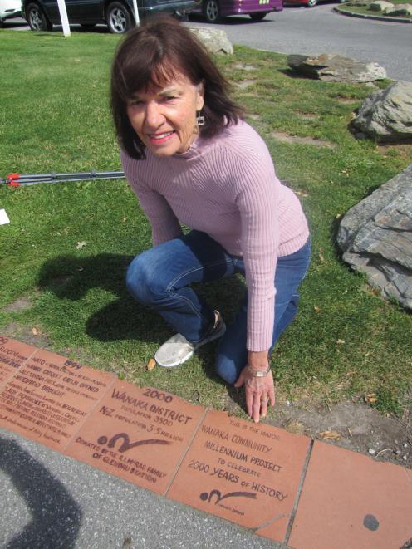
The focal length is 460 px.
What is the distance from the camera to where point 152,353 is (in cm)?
240

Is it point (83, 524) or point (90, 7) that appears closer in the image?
point (83, 524)

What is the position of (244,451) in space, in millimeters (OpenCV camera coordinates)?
(163, 747, 1938)

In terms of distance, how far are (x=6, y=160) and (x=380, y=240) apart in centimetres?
362

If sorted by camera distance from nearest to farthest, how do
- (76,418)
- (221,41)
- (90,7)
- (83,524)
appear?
(83,524), (76,418), (221,41), (90,7)

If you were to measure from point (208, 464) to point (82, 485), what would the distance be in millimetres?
506

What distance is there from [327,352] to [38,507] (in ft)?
4.88

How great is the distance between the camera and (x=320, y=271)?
116 inches

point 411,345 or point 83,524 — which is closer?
point 83,524

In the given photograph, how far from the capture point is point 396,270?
8.84 feet

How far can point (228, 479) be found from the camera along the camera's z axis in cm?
184

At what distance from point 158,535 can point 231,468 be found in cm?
38

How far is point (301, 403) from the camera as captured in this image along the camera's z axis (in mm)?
2129

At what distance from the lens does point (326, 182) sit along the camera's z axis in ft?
13.2

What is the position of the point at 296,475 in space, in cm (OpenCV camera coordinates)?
(37, 81, 184)

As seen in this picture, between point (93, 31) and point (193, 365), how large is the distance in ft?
41.6

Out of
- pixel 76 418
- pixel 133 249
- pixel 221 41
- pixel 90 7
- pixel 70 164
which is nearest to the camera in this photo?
pixel 76 418

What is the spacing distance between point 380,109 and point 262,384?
3.76 m

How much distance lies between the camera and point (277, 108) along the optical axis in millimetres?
5895

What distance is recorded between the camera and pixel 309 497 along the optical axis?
5.81 ft

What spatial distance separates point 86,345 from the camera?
2.45m

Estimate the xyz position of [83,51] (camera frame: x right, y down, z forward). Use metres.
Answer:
(-2.52, -4.59, 9.42)
